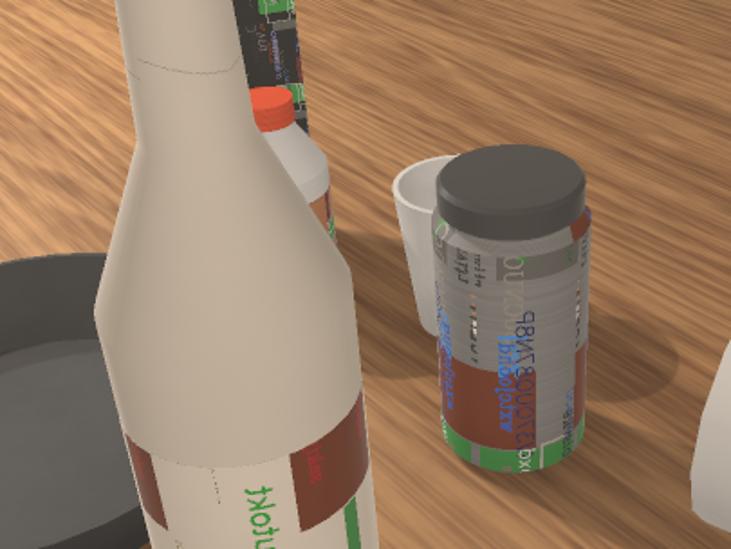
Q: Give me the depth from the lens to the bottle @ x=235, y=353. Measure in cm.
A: 30.8
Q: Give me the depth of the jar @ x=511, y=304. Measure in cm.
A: 47.7
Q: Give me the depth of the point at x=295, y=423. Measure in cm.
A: 32.6
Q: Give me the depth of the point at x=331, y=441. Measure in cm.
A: 33.9
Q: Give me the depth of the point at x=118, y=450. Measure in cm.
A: 56.7
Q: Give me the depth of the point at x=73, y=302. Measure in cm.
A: 65.2
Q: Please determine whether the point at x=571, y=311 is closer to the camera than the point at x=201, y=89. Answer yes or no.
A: no
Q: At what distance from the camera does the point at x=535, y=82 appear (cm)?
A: 92.6
